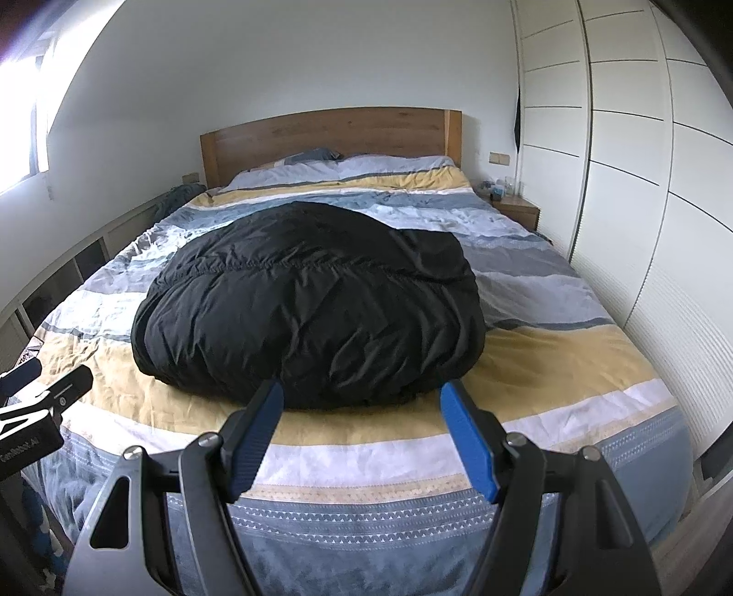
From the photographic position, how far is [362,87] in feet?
4.758

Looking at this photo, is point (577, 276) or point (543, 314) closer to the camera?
point (543, 314)

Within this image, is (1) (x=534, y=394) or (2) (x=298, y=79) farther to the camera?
(2) (x=298, y=79)

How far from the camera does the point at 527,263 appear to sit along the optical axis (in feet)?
2.141

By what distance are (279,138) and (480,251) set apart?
1637mm

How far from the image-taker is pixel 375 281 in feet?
1.074

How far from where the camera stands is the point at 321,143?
165.1cm

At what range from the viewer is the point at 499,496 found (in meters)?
0.056

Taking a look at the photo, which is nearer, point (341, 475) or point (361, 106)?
point (341, 475)

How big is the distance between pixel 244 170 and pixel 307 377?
1.964 m

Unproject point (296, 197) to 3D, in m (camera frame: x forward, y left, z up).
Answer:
(1.305, 0.331, 0.558)

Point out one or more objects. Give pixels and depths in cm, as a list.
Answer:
- black jacket (307, 303): 30.5 cm

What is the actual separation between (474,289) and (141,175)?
7.605 ft

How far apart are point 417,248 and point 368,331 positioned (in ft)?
0.591

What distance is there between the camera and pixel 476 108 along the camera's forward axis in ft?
4.908

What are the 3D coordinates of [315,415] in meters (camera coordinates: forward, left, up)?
(0.331, 0.059, -0.133)

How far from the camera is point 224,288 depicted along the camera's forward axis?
31.9 cm

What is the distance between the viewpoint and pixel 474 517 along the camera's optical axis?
0.696 feet
